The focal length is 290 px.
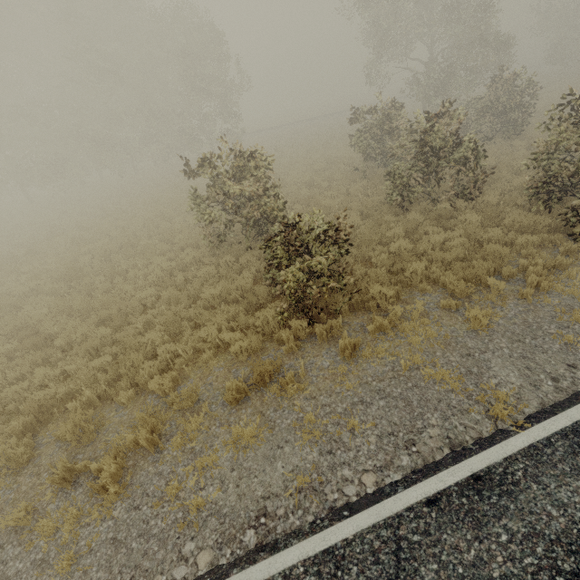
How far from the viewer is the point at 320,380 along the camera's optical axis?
5.58 m

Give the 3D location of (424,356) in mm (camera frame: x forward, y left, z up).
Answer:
(5574, -2587, -1280)

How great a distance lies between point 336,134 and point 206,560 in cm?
3020

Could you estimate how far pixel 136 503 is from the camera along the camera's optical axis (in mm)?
4383

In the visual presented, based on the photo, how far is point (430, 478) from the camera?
3809 millimetres

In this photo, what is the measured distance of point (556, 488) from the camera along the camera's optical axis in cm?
345

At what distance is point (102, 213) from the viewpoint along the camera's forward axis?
20188 millimetres

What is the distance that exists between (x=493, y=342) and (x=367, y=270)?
366cm

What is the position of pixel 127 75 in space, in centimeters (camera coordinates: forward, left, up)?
(2466, 1383, 1822)

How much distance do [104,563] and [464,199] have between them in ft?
44.9

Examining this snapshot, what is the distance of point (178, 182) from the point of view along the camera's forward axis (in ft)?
74.4

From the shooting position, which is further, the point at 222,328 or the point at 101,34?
the point at 101,34

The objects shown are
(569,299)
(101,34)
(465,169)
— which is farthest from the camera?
(101,34)

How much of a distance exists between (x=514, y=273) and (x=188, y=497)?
8065 millimetres

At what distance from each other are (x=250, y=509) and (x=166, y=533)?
1194mm

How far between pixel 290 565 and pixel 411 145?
1162cm

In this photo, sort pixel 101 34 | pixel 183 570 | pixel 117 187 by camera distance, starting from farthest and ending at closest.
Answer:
pixel 117 187 → pixel 101 34 → pixel 183 570

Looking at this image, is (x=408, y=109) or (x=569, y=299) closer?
(x=569, y=299)

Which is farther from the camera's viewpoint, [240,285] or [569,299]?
[240,285]

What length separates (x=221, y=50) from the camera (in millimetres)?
25406

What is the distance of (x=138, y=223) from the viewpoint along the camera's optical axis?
16.4m

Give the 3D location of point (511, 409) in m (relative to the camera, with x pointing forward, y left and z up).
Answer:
(4.35, -3.32, -1.79)

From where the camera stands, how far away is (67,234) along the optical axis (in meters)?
16.2
